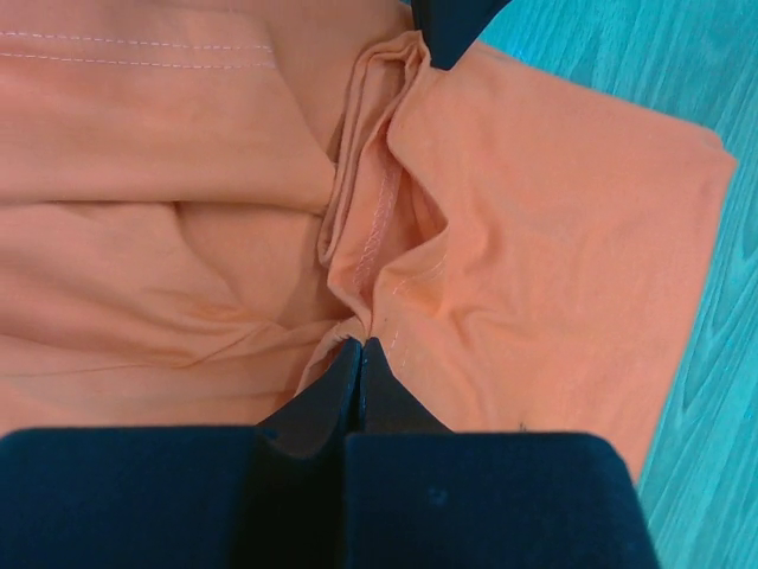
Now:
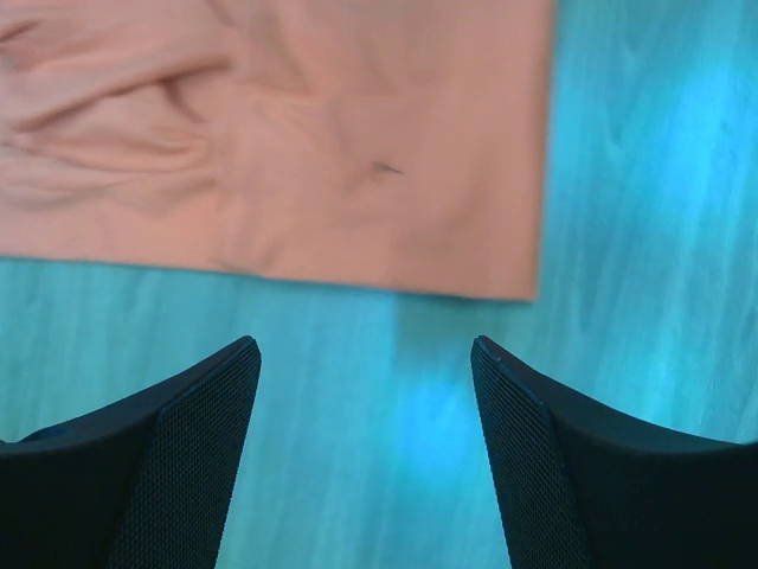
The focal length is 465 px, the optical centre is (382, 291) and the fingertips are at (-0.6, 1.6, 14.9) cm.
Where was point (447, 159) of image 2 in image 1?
[578, 425]
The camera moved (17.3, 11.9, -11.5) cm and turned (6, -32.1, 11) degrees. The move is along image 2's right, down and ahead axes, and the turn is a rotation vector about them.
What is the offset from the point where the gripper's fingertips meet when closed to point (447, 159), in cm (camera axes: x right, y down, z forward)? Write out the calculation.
Same point in image 1: (578, 425)
Lens distortion: small
With the camera's turn undone = (578, 425) rotated by (-6, 32.1, -11) degrees = (1127, 483)
Parallax in x = 1127 - 447 = 680 px
Pixels from centre = 1127 - 382 = 745 px
Depth = (focal length * move right - pixels from centre * move ahead) / parallax = (465 * 17.3 - 745 * (-11.5)) / 680 = (8044.5 - (-8567.5)) / 680 = 16612 / 680 = 24.4 cm
Right of the camera = (x - centre x) * depth / focal length = (447 - 382) * 24.4 / 465 = 3.4 cm
Down from the camera = (y - centre y) * depth / focal length = (159 - 291) * 24.4 / 465 = -6.9 cm
From the fingertips = (right, down, depth) - fingertips = (3.4, -6.9, 24.4) - (-0.6, 1.6, 14.9) = (4.0, -8.5, 9.5) cm
Is that point where the fingertips would close? no
